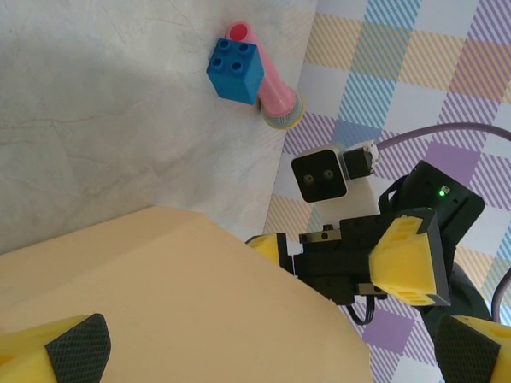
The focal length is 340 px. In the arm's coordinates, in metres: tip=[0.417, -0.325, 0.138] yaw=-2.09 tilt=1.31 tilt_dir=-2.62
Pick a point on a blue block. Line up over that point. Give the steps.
Blue block: at (248, 68)
Spot straight below the gripper: left of the picture
Error right in the picture ≈ 0.190 m
Error up in the picture ≈ -0.049 m
Picture right, in the arm's axes = (cos(yaw), sin(yaw)) = (cos(-2.09), sin(-2.09)) = (-0.496, -0.868)
Picture up, in the arm's axes = (-sin(yaw), cos(yaw)) = (0.868, -0.496)
Move = error right × picture right + error up × picture up = 0.190 × (-0.496, -0.868) + (-0.049) × (0.868, -0.496) = (-0.137, -0.141) m
Goal = tip + move = (0.417, -0.325) + (-0.137, -0.141) = (0.280, -0.466) m
Length of the move = √((-0.137)² + (-0.141)²) = 0.197 m
Lined up before moving (within 0.02 m)? 0.197 ≥ 0.02, so no
